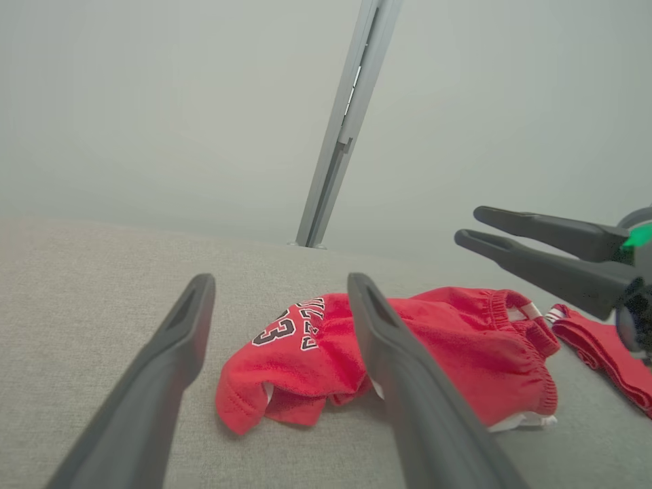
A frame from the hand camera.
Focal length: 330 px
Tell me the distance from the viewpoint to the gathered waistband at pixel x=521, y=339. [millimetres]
roughly 283 mm

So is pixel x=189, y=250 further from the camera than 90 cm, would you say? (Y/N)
N

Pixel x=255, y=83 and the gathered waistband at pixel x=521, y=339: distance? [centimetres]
roughly 59.7 cm

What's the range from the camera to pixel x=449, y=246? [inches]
roughly 37.6 in

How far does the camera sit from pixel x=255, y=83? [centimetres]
roughly 63.4 cm

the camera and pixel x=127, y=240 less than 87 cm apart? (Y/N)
Y

